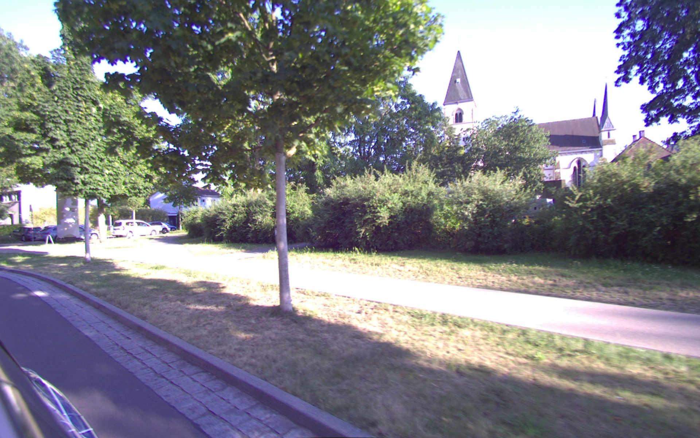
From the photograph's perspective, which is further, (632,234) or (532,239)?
(532,239)

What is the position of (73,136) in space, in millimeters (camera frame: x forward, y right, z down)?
(11763, -8767, -2548)

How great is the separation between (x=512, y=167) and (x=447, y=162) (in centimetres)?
1112

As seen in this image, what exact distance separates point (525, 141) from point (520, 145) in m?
1.17

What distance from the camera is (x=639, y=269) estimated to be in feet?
21.9

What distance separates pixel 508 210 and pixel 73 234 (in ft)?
105

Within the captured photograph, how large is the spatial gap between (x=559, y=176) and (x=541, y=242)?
2868 inches

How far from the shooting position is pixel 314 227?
13.6m

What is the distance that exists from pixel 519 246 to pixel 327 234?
6.06m

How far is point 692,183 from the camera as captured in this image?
671 cm

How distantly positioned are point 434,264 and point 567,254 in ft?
10.8

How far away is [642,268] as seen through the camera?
22.5 feet

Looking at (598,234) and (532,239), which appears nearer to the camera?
(598,234)

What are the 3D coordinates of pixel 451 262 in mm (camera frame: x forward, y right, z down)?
(9179, 2713, 1089)

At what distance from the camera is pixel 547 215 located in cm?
991

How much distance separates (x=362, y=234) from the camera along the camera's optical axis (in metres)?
11.3

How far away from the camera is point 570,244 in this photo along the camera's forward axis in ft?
27.9

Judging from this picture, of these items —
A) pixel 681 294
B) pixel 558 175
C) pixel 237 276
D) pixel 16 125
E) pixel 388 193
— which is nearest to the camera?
pixel 681 294

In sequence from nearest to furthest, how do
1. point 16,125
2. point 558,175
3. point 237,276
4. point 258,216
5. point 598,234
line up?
point 598,234 < point 237,276 < point 258,216 < point 16,125 < point 558,175

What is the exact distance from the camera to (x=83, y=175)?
12.6 meters

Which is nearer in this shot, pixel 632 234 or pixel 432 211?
pixel 632 234

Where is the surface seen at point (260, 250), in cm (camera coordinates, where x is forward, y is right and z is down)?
(1551, -359, 137)

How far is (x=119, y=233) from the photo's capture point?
120ft
